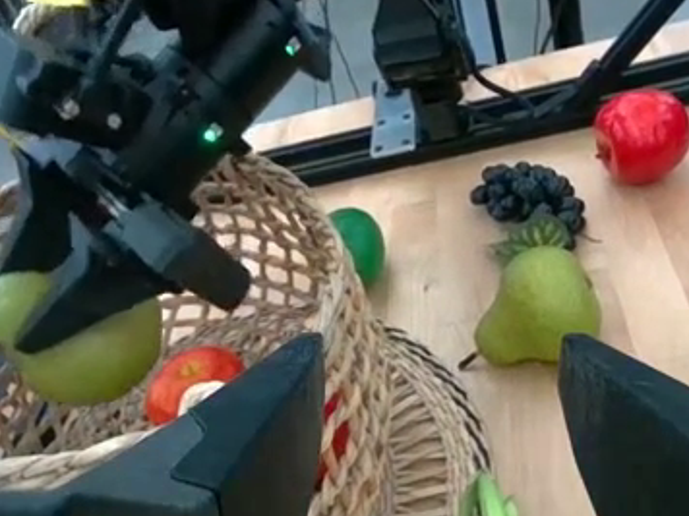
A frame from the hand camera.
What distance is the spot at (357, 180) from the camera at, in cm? The distance from the camera to the spot at (357, 180) is 70.7 cm.
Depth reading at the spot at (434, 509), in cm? In camera coordinates, the spot at (434, 509) has a depth of 40.0 cm.
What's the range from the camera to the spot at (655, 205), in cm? The distance between the camera and the spot at (655, 205) comes out to 52.8 cm.
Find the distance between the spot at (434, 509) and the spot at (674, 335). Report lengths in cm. The spot at (674, 335) lies at a distance from the spot at (434, 509) of about 21.0 cm.
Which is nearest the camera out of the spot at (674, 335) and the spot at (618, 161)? Checking the spot at (674, 335) against the spot at (618, 161), the one with less depth is the spot at (674, 335).
